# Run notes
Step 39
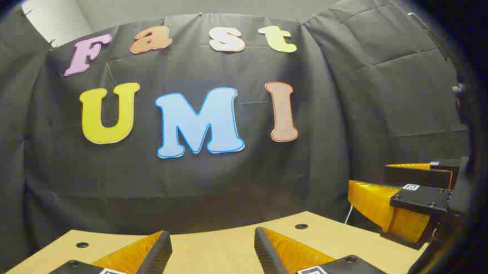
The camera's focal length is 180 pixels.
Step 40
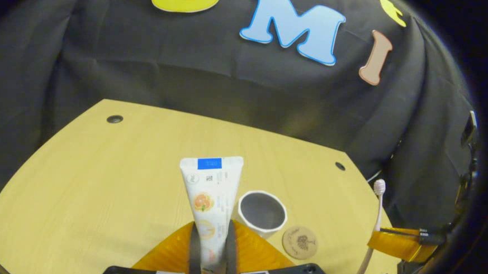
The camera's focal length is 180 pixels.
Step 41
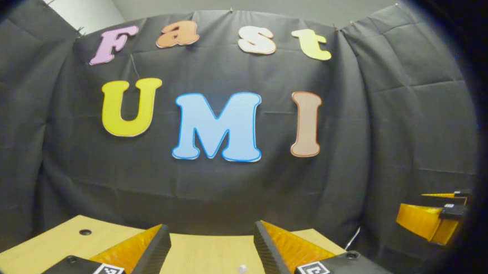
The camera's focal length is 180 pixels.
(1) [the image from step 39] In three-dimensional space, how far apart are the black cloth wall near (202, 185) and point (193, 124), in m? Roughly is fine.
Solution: 0.30 m
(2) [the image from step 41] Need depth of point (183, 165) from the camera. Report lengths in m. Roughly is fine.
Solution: 0.71 m
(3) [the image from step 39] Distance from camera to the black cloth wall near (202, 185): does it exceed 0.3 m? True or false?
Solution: true
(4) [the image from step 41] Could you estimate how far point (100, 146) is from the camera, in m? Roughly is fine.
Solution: 0.66 m
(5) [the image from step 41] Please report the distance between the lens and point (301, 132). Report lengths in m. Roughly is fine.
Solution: 0.77 m
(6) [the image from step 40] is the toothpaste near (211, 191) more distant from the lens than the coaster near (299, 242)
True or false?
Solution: false
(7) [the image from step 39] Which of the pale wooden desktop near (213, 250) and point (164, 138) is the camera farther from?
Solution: point (164, 138)
